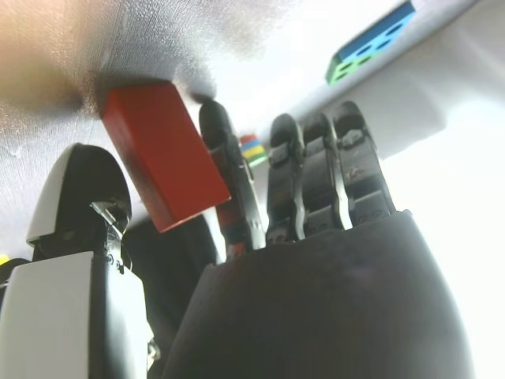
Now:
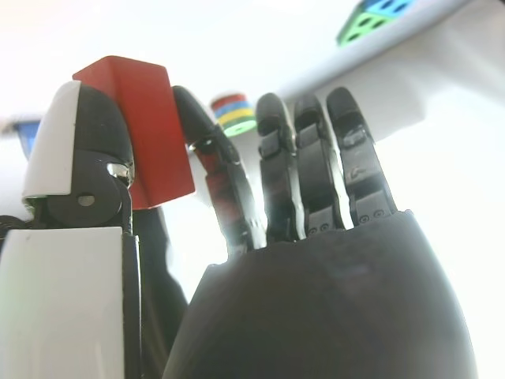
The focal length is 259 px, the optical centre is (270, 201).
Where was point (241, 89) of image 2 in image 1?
[248, 131]
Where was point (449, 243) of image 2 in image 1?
[485, 252]
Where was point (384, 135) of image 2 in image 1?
[403, 145]
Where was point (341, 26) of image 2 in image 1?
[325, 71]
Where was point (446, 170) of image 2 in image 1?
[474, 179]
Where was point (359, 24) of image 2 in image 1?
[341, 70]
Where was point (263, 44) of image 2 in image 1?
[250, 109]
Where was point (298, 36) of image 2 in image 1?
[283, 92]
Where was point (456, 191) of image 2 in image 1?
[487, 200]
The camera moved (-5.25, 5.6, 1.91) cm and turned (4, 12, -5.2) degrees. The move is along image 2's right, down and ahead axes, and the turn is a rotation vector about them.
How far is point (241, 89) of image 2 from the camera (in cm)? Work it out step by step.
Match in image 1: (248, 131)
Lens distortion: small
Without the rotation = (248, 131) rotated by (-4, -12, 5.2) degrees = (198, 144)
Parallax in y = 144 - 89 = 55 px
Pixels from centre = 144 - 201 = -57 px
Depth = (focal length · move down - pixels from centre · move ahead) / parallax = (259 · 5.6 - (-57) · 1.91) / 55 = (1450.4 - (-108.87)) / 55 = 1559.27 / 55 = 28.4 cm
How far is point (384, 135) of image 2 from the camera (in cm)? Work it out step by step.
Match in image 1: (403, 145)
Lens distortion: small
Without the rotation = (403, 145) rotated by (-4, -12, 5.2) degrees = (343, 176)
Parallax in x = 343 - 384 = -41 px
Pixels from centre = 343 - 270 = 73 px
Depth = (focal length · move right - pixels from centre · move ahead) / parallax = (259 · (-5.25) - 73 · 1.91) / (-41) = (-1359.75 - 139.43) / (-41) = -1499.18 / (-41) = 36.6 cm
